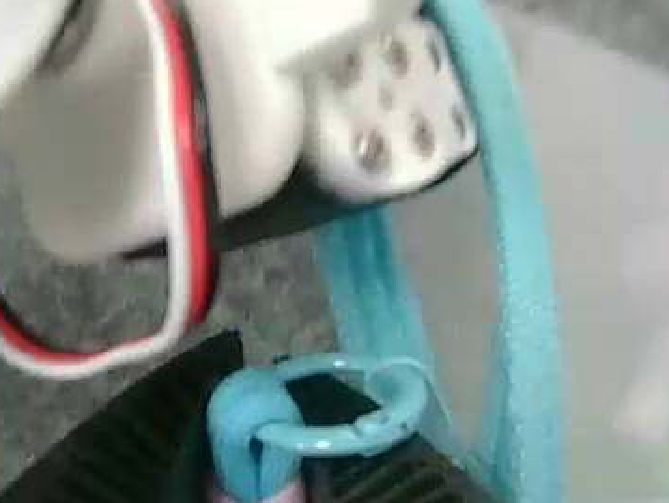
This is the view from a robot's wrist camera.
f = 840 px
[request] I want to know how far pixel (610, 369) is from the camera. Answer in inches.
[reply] Roughly 10.8 inches from the viewpoint.
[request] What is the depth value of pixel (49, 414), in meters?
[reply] Approximately 0.225 meters.
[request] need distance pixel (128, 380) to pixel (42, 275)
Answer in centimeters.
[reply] I get 3.7 centimeters.
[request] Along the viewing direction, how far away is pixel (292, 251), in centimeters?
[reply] The camera is 25.1 centimeters from pixel (292, 251).
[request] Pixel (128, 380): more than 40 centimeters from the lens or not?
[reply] no
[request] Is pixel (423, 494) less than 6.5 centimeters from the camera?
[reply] no
